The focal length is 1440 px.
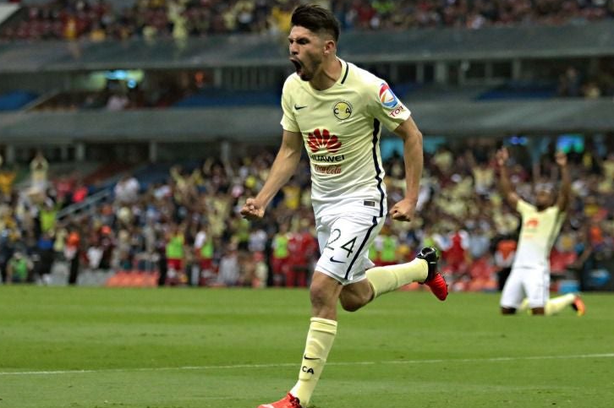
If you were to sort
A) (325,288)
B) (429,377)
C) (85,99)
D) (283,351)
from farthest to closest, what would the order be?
1. (85,99)
2. (283,351)
3. (429,377)
4. (325,288)

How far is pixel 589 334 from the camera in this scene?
17.7 metres

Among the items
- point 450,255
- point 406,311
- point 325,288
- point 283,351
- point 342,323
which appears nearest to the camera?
point 325,288

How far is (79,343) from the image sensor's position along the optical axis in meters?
15.9

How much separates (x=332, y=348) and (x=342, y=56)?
1402 inches

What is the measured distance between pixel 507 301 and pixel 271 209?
19388 millimetres

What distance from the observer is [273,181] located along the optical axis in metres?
9.51

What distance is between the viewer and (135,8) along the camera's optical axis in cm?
5742

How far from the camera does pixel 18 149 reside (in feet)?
182

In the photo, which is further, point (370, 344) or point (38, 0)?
point (38, 0)

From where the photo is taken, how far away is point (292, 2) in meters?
53.1

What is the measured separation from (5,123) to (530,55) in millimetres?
19826

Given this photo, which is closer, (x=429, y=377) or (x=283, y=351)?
(x=429, y=377)

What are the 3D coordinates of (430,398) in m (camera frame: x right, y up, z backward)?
(0.87, -1.37, -10.17)

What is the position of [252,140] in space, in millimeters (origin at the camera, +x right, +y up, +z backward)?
(-1929, 2242, -50869)

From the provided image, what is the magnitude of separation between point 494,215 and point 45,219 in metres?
13.6

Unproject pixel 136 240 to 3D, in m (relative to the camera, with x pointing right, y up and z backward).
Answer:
(-4.80, -1.03, -40.54)

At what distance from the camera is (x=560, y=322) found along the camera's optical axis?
20390 mm

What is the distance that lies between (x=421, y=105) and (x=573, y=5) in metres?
6.07

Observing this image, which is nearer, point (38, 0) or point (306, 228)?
point (306, 228)

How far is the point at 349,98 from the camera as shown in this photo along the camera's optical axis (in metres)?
9.23

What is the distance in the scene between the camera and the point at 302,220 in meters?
38.2

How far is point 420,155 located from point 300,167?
3591 centimetres
